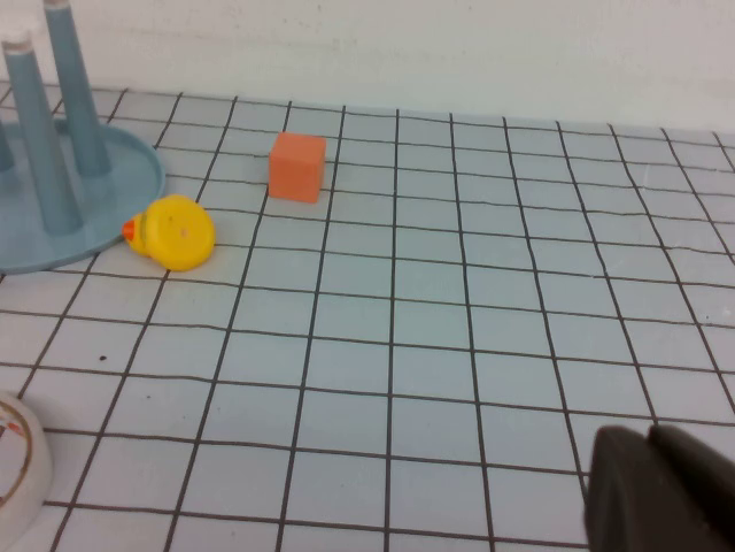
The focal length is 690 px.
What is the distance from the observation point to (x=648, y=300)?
473 mm

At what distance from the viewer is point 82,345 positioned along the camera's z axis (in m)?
0.40

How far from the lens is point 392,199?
1.761ft

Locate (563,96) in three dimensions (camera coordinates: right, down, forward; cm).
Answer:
(18.7, -17.2, 63.7)

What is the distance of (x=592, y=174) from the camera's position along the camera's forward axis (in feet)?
1.94

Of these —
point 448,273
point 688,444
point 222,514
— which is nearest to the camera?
point 688,444

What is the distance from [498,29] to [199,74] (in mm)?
265

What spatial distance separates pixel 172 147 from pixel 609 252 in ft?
1.14

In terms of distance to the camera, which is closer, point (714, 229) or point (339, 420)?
point (339, 420)

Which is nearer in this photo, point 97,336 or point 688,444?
point 688,444

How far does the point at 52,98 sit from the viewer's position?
59.2cm

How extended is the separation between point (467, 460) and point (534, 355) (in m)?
0.09

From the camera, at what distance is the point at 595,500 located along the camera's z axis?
0.364 feet

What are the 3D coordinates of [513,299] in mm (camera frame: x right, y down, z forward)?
(103, 10, 461)

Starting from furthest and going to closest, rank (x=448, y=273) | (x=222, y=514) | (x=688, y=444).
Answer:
1. (x=448, y=273)
2. (x=222, y=514)
3. (x=688, y=444)

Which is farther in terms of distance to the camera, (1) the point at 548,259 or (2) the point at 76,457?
(1) the point at 548,259

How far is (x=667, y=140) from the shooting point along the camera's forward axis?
2.123 ft

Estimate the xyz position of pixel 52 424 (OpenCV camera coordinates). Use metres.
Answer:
(-0.155, 0.071, 0.354)

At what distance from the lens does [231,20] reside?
591 mm

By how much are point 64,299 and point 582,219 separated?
375 mm

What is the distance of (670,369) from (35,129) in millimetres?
412

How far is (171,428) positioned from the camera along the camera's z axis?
0.36 metres

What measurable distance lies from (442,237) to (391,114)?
182mm
